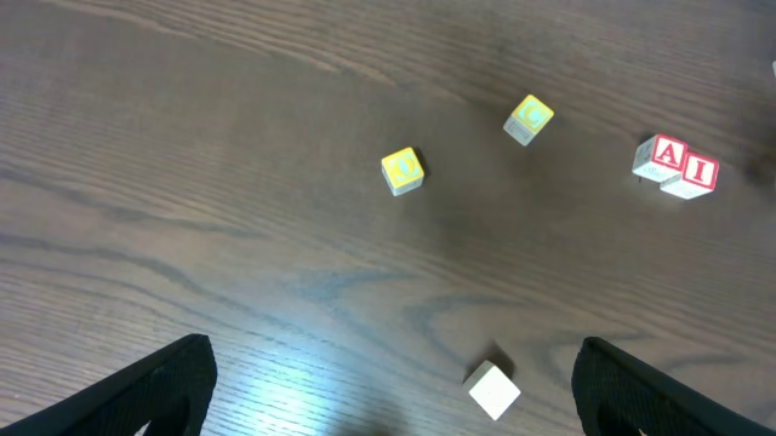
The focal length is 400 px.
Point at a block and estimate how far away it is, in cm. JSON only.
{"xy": [489, 385], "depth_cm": 31.2}
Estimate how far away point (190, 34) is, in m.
0.409
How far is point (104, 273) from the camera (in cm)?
35.5
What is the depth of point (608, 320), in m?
0.352
